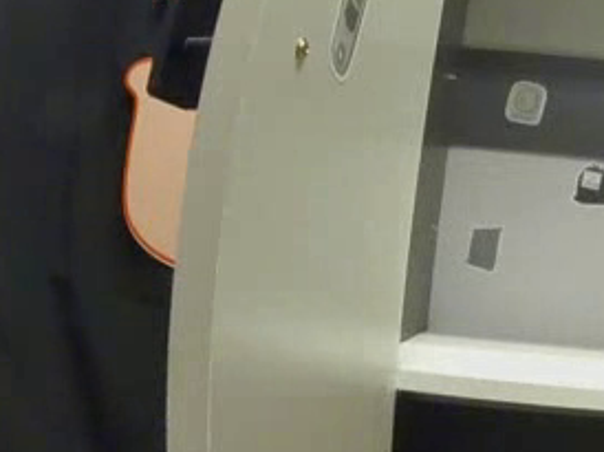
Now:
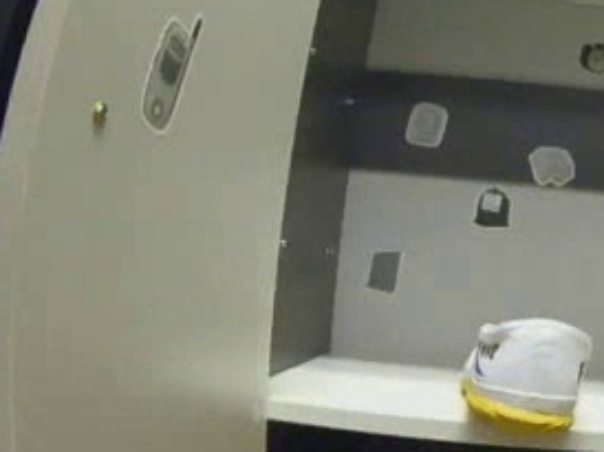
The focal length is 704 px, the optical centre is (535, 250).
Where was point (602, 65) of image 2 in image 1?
out of view
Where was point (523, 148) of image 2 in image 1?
out of view
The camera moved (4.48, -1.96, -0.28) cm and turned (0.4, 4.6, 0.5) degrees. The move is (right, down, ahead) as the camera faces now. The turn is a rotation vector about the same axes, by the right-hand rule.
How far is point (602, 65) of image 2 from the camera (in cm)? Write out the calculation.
In image 1: out of view, so can't triangulate
Estimated depth ≈ 73.3 cm
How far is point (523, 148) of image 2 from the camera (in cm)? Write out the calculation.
In image 1: out of view, so can't triangulate
Estimated depth ≈ 72.3 cm
